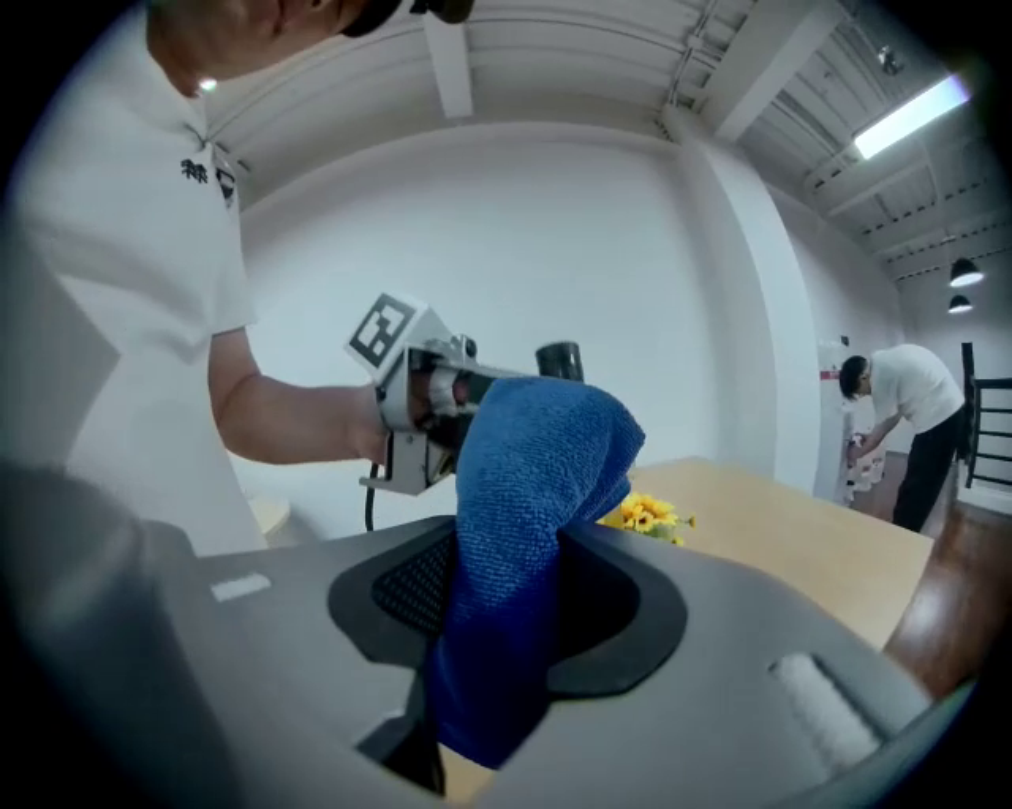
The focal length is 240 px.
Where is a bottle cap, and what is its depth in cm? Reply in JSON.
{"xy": [557, 362], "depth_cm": 16.8}
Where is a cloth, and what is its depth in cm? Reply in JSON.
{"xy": [533, 507], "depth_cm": 8.3}
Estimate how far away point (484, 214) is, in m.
0.923
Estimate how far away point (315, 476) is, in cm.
90.6
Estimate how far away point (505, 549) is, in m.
0.081
